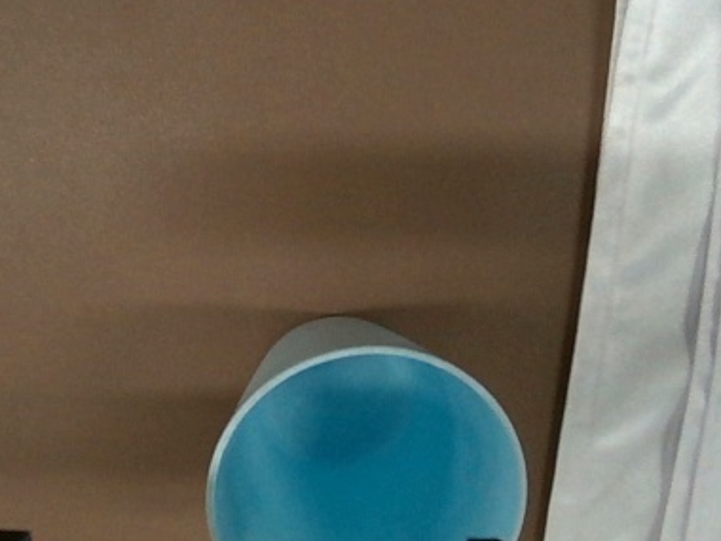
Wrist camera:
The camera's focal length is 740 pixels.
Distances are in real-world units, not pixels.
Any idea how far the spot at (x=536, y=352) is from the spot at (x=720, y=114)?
9.9 cm
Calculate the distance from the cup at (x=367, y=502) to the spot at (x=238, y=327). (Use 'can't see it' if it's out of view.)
7.2 cm
